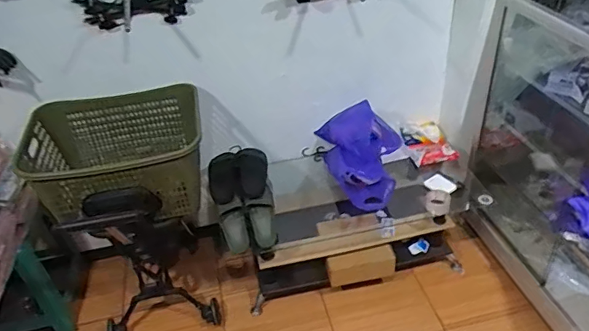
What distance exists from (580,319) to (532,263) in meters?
0.274

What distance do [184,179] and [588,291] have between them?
140.6cm

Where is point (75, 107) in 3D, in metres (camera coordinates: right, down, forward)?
(-0.766, -0.202, 1.704)

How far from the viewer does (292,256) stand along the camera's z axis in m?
1.783

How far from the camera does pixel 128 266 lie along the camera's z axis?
212.9 centimetres

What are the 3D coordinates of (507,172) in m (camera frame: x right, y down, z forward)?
(0.910, 0.030, 2.076)

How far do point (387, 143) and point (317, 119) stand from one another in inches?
13.21

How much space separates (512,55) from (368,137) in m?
0.590

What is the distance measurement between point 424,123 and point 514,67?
42.9cm

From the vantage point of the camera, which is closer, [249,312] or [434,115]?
[249,312]

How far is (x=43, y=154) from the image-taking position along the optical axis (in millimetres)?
1675

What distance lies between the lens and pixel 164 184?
1.527m

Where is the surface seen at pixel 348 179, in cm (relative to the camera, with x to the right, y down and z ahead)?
(20.5, 5.4, 183.3)

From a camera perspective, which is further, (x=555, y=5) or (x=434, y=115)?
(x=434, y=115)

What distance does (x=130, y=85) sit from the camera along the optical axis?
172.1 centimetres

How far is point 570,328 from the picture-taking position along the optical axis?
5.407 feet

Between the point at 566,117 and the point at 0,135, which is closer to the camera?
the point at 0,135

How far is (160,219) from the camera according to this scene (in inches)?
63.19

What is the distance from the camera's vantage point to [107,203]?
1.457 m

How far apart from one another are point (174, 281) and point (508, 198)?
1.462 metres

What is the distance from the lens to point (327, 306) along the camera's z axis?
190.9 cm
